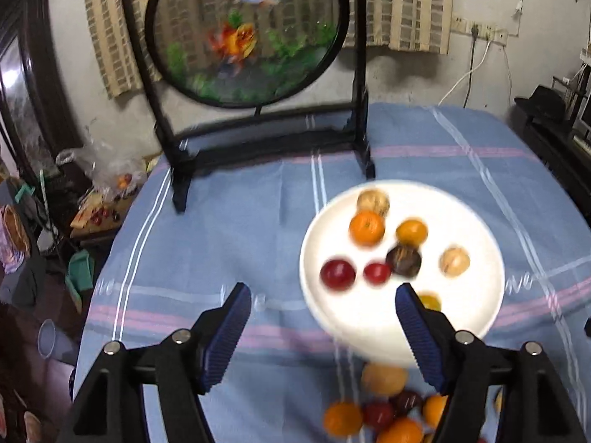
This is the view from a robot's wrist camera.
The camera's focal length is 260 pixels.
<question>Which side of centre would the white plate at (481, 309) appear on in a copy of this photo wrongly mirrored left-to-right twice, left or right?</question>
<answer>right</answer>
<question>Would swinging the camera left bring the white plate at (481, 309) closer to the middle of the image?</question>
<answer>no</answer>
